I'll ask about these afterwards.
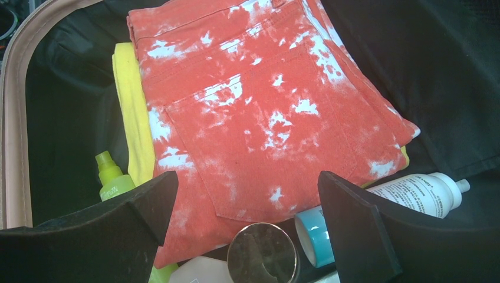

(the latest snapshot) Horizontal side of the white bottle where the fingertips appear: left
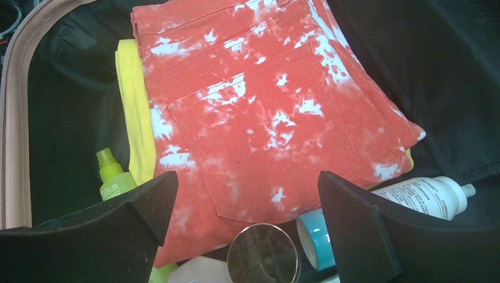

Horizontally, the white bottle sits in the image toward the right.
